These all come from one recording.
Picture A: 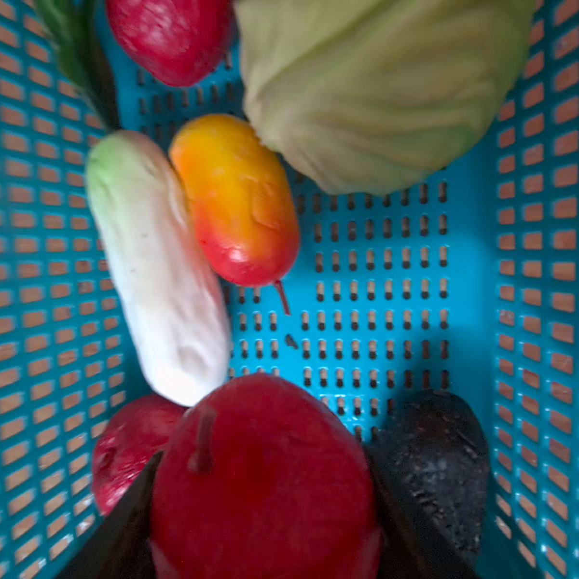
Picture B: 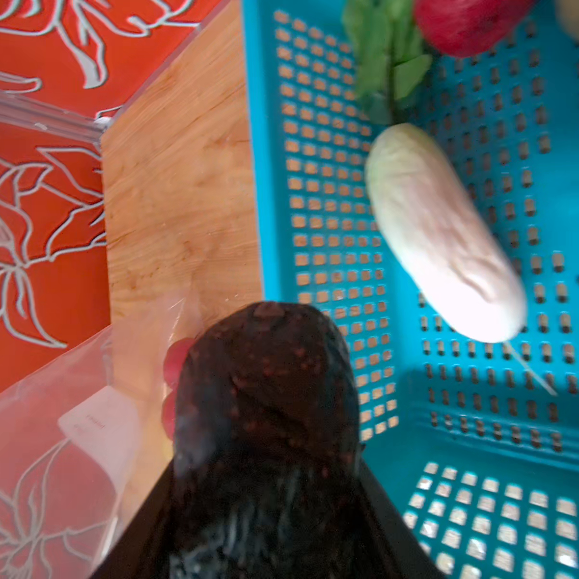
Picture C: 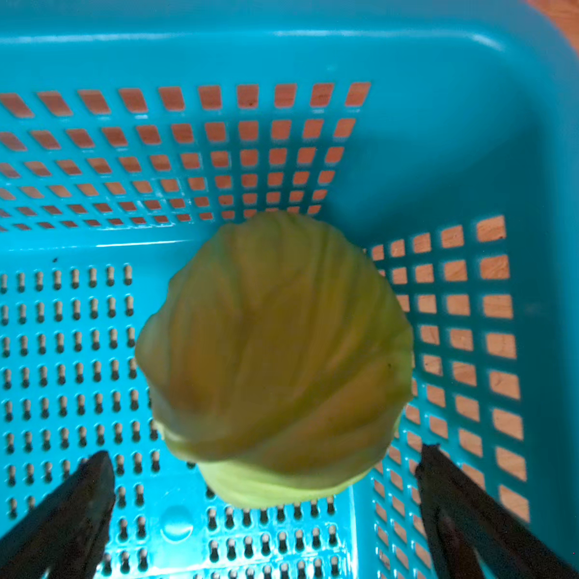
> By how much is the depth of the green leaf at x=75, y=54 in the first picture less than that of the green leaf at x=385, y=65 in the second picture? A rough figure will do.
7 centimeters
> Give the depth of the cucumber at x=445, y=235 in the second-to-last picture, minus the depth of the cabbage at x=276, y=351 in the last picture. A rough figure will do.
8 centimeters
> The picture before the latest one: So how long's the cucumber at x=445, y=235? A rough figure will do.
roughly 13 centimeters
